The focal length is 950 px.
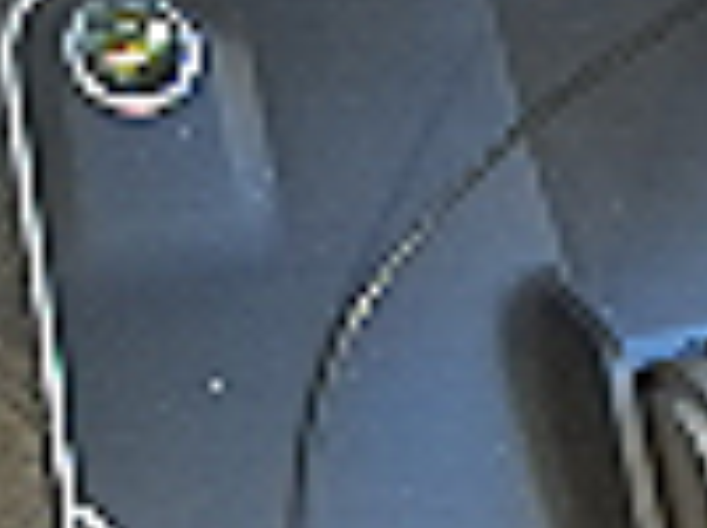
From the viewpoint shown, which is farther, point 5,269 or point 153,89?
point 5,269

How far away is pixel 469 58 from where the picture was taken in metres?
0.481

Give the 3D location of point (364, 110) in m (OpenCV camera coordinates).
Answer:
(0.007, -0.072, 0.464)

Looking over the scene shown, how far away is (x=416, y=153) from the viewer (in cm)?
45.8

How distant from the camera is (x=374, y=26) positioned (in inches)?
18.93

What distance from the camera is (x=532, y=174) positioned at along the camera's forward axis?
457 mm

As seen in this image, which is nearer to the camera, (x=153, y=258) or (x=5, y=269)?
(x=153, y=258)

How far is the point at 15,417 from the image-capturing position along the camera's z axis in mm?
689

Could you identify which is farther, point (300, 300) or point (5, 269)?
point (5, 269)

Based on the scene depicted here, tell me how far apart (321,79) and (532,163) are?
0.107 metres

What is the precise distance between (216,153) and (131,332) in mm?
90

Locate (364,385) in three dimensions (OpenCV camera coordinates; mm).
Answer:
(5, 53, 412)

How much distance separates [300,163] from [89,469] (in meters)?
0.162

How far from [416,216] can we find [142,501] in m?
0.173

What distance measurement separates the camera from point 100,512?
39.0cm

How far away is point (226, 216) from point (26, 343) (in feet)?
1.061

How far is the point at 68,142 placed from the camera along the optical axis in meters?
0.442

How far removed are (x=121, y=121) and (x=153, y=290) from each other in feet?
0.259

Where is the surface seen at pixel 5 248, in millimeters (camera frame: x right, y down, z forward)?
(-240, -8, 719)

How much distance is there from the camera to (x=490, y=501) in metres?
0.394

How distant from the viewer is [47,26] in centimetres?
46.0
